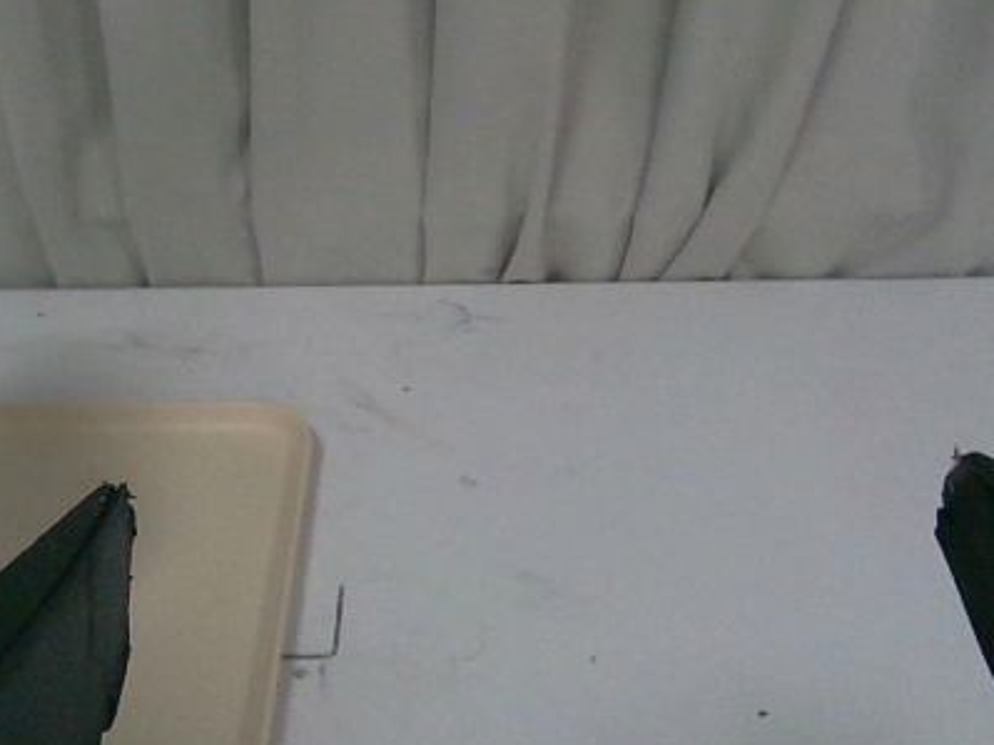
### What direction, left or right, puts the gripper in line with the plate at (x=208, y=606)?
left

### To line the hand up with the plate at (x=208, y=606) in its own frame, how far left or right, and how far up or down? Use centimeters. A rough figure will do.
left by 10, down by 26

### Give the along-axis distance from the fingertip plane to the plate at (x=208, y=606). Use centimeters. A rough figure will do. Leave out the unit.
21

